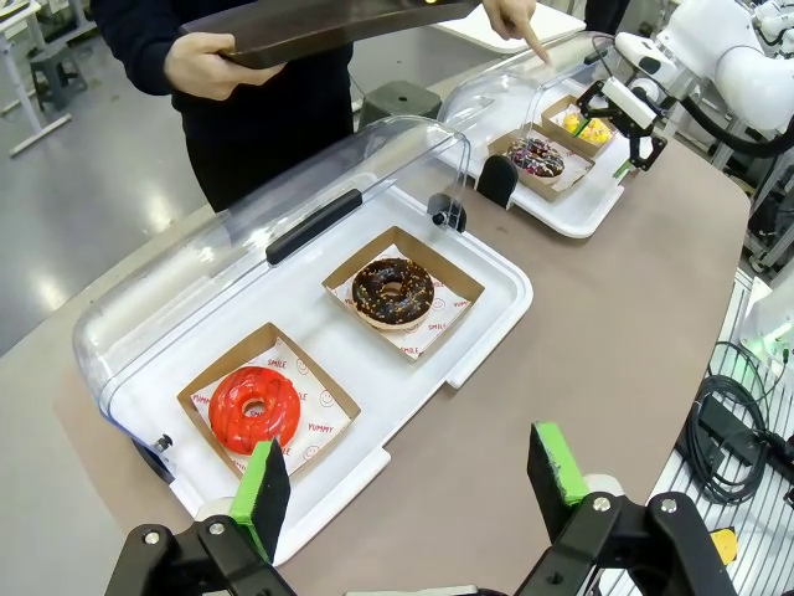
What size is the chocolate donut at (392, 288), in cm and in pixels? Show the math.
Real span ≈ 9.0 cm
Edges: (352, 294), (433, 294)
Span in pixels = 433 - 352 = 81 px
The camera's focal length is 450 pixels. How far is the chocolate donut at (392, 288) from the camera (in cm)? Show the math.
Distance from the camera = focal length * real span / span in pixels = 450 * 9.0 / 81 = 50.0 cm
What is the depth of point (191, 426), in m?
0.42
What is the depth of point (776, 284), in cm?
171.0
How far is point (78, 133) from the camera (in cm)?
206.1
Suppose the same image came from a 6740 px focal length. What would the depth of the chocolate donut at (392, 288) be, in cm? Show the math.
Distance from the camera = focal length * real span / span in pixels = 6740 * 9.0 / 81 = 748.9 cm
